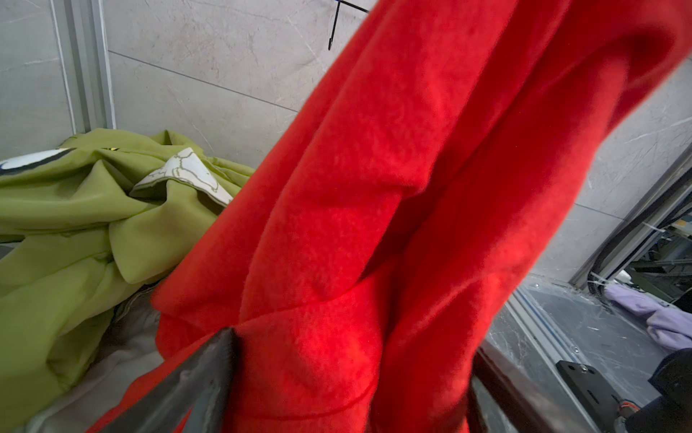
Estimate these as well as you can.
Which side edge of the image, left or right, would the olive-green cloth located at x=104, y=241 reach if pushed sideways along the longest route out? right
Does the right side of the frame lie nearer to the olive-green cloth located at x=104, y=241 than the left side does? no
